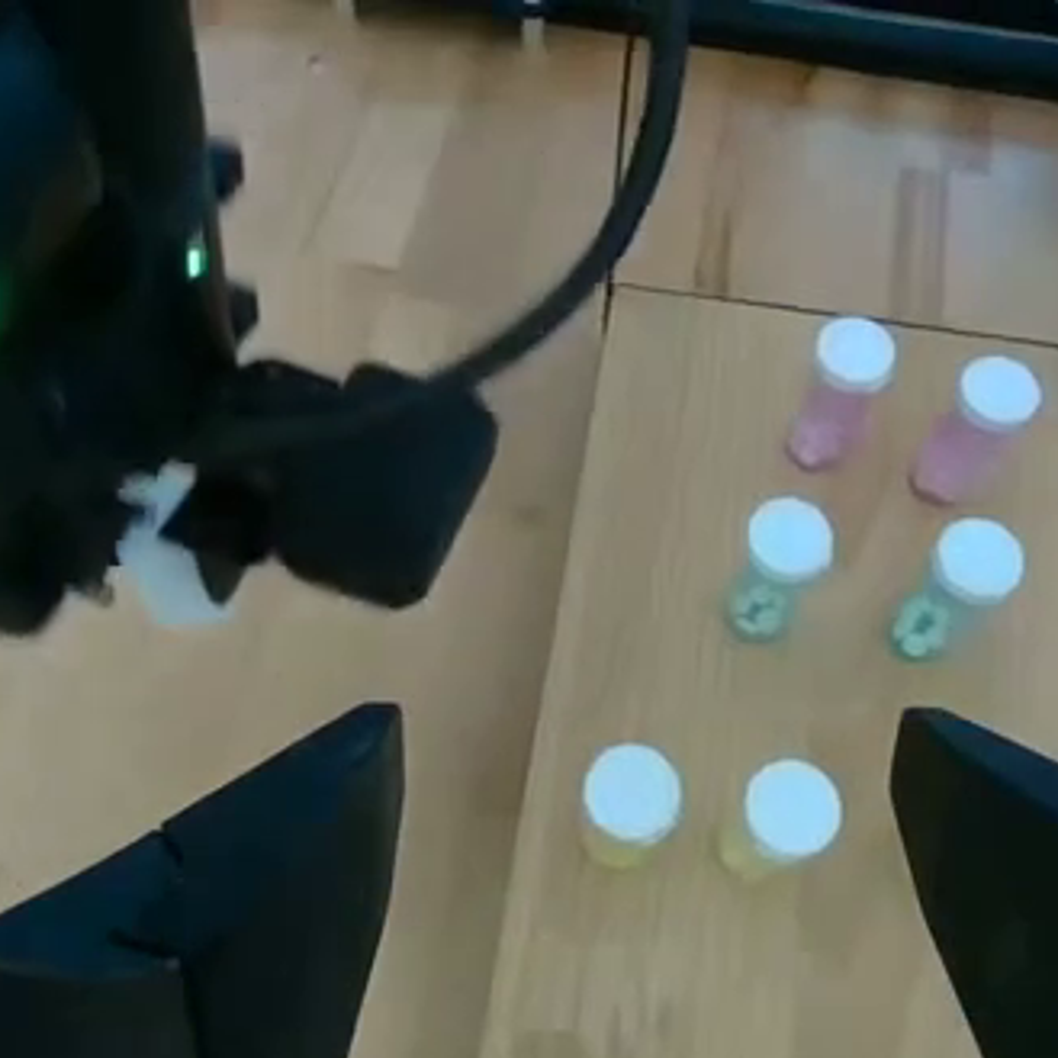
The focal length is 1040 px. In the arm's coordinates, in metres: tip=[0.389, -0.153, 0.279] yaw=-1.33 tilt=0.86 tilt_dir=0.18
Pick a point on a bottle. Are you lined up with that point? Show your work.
Bottle: pixel (988, 416)
Spot straight below the gripper: (537, 1029)
Offset right in the image: about 0.144 m
Offset up in the image: about 0.181 m
Image right, in the arm's axes = (cos(yaw), sin(yaw)) = (cos(-1.33), sin(-1.33)) = (0.238, -0.971)
Image up, in the arm's axes = (-sin(yaw), cos(yaw)) = (0.971, 0.238)
Move = offset right * image right + offset up * image up = 0.144 * (0.238, -0.971) + 0.181 * (0.971, 0.238) = (0.210, -0.097) m
New position = tip + move = (0.389, -0.153) + (0.210, -0.097) = (0.599, -0.250) m
Distance to move = sqrt(0.210^2 + (-0.097)^2) = 0.231 m
Lined up (within 0.02 m)? 0.231 >= 0.02, so no
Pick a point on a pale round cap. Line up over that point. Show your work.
Pale round cap: pixel (789, 799)
Spot straight below the gripper: (537, 1029)
Offset right in the image: about 0.066 m
Offset up in the image: about 0.053 m
Image right, in the arm's axes = (cos(yaw), sin(yaw)) = (cos(-1.33), sin(-1.33)) = (0.238, -0.971)
Image up, in the arm's axes = (-sin(yaw), cos(yaw)) = (0.971, 0.238)
Move = offset right * image right + offset up * image up = 0.066 * (0.238, -0.971) + 0.053 * (0.971, 0.238) = (0.067, -0.051) m
New position = tip + move = (0.389, -0.153) + (0.067, -0.051) = (0.456, -0.204) m
Distance to move = sqrt(0.067^2 + (-0.051)^2) = 0.084 m
Lined up to begin with (within 0.02 m)? 0.084 >= 0.02, so no
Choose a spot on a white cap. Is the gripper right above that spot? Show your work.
White cap: pixel (975, 561)
Spot straight below the gripper: (537, 1029)
Offset right in the image: about 0.131 m
Offset up in the image: about 0.126 m
Image right, in the arm's axes = (cos(yaw), sin(yaw)) = (cos(-1.33), sin(-1.33)) = (0.238, -0.971)
Image up, in the arm's axes = (-sin(yaw), cos(yaw)) = (0.971, 0.238)
Move = offset right * image right + offset up * image up = 0.131 * (0.238, -0.971) + 0.126 * (0.971, 0.238) = (0.154, -0.097) m
New position = tip + move = (0.389, -0.153) + (0.154, -0.097) = (0.543, -0.250) m
Distance to move = sqrt(0.154^2 + (-0.097)^2) = 0.182 m
Lined up (within 0.02 m)? 0.182 >= 0.02, so no
